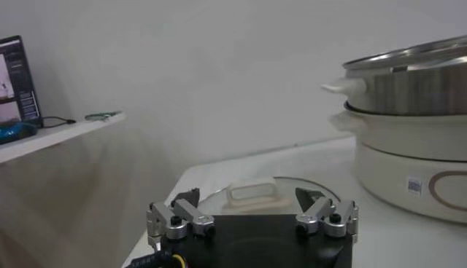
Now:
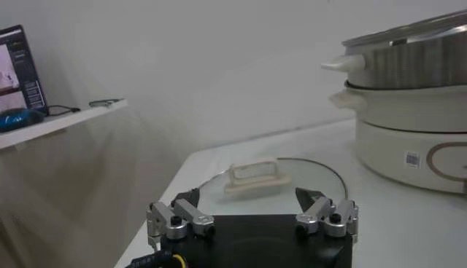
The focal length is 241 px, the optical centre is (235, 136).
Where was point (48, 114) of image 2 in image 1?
[42, 126]
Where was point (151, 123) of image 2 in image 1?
[148, 136]
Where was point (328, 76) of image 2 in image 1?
[327, 94]
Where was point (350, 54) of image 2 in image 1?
[351, 78]
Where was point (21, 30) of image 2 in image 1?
[19, 41]
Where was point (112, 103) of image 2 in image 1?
[109, 116]
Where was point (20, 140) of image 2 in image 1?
[11, 156]
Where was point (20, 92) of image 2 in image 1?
[14, 102]
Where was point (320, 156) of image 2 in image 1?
[319, 176]
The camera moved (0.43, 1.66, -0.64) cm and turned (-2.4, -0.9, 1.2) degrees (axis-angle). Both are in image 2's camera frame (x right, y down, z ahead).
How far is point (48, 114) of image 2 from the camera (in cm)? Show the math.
Match in image 1: (42, 126)
Lens distortion: small
Without the rotation = (42, 126) rotated by (2.4, 0.9, -1.2) degrees = (47, 120)
Disparity in y = 120 - 114 = 6 px, too small to triangulate
Depth by eye ≈ 69.0 cm
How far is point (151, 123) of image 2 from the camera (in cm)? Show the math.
Match in image 1: (148, 136)
Lens distortion: small
Without the rotation = (148, 136) rotated by (2.4, 0.9, -1.2) degrees = (152, 128)
Disparity in y = 128 - 123 = 5 px, too small to triangulate
Depth by eye ≈ 77.6 cm
